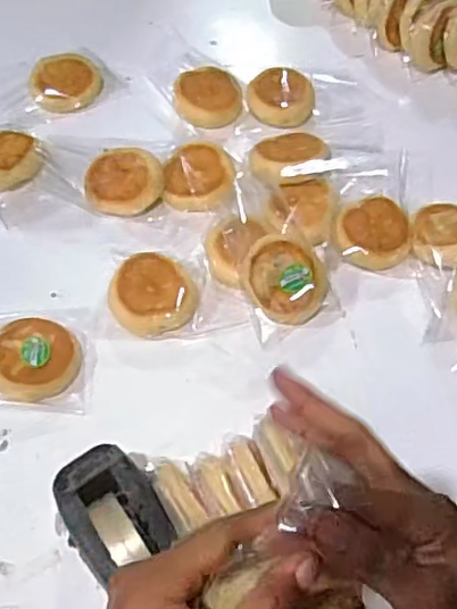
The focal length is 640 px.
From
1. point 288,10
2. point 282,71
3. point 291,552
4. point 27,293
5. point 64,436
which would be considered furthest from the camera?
point 288,10

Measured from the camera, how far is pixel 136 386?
2.318ft

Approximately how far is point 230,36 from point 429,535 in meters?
0.846

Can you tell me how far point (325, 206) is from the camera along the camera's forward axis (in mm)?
758

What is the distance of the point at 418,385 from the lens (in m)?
0.715

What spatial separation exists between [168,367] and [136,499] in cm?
18.8

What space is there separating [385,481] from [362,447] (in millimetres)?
22

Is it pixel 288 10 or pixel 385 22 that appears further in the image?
pixel 288 10

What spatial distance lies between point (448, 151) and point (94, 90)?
0.503 metres

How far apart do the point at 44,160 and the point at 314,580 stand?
26.53 inches

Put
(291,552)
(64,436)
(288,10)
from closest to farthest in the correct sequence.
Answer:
(291,552) → (64,436) → (288,10)

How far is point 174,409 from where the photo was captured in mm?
696

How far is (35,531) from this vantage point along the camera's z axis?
2.086 ft

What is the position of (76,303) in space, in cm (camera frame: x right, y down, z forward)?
(-17.8, -0.1, 75.5)

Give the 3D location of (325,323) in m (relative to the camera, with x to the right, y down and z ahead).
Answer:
(0.111, 0.021, 0.737)

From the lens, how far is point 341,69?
91.1cm

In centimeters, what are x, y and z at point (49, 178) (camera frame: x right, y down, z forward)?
(-23.6, -16.5, 83.5)

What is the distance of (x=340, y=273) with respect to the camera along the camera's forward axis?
2.468ft

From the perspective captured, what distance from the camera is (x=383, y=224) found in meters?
0.761

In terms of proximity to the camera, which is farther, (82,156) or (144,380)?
(82,156)

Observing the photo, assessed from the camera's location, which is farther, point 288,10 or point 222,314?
point 288,10

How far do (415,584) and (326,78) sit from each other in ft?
2.435

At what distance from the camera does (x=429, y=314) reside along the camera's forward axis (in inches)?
28.39
